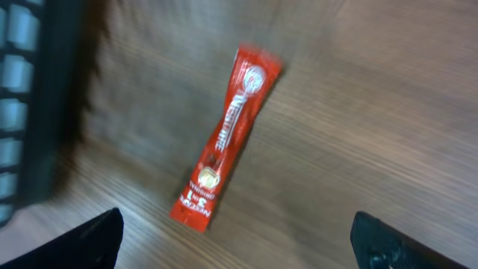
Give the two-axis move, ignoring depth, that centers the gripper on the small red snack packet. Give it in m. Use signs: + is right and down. [+0.013, -0.041]
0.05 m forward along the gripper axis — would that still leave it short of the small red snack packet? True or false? true
